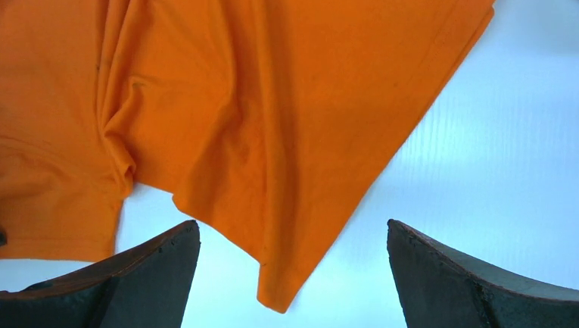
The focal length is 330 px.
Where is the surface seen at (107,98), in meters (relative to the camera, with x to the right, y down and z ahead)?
(-0.157, -0.057, 0.286)

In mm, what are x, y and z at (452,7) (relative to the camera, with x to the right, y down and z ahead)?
(120, -116, 241)

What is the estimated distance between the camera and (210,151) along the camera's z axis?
0.902 feet

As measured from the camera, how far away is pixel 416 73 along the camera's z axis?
248 millimetres

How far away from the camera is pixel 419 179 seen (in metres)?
0.254

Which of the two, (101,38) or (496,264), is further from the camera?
(101,38)

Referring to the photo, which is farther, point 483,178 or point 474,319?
point 483,178

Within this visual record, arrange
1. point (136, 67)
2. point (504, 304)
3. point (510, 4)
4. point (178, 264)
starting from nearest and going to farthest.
point (504, 304)
point (178, 264)
point (510, 4)
point (136, 67)

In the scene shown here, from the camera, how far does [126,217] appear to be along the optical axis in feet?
0.996

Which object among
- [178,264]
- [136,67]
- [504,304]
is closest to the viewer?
[504,304]

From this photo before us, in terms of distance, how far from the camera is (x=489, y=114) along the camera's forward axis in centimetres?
24.2

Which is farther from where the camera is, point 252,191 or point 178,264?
point 252,191

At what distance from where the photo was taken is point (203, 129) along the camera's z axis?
282 millimetres

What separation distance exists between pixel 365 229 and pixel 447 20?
171 millimetres

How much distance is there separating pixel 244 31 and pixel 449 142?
18.4 centimetres

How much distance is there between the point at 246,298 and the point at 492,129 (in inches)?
9.57

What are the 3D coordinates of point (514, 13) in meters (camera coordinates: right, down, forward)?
(0.162, -0.109, 0.234)

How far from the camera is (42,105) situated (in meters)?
0.309

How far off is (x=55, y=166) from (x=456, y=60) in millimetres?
359

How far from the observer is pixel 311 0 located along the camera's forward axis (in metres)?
0.259

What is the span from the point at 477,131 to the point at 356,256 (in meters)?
0.135

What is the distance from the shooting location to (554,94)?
0.763ft

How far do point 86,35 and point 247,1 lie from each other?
14.9cm
